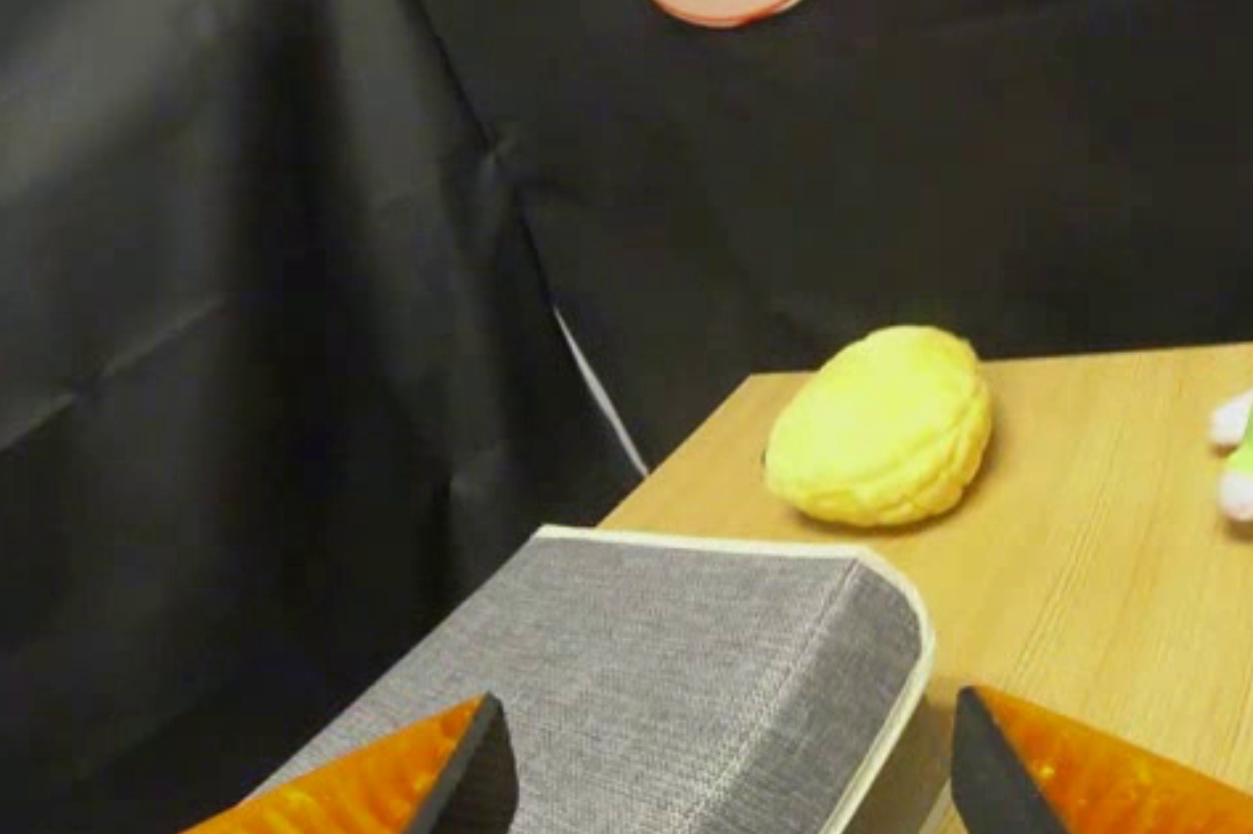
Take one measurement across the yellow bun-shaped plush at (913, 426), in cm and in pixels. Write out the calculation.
Physical span: about 14.3 cm
Edge pixels: (777, 426), (989, 426)
Span in the image = 989 - 777 = 212 px
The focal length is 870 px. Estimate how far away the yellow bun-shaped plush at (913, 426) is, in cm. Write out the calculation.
Depth = focal length * physical span / span in the image = 870 * 14.3 / 212 = 58.7 cm
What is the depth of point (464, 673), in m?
0.33
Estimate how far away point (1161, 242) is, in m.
0.68
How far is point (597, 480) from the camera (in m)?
1.11
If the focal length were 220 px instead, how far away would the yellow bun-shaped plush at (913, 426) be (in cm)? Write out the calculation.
Depth = focal length * physical span / span in the image = 220 * 14.3 / 212 = 14.8 cm
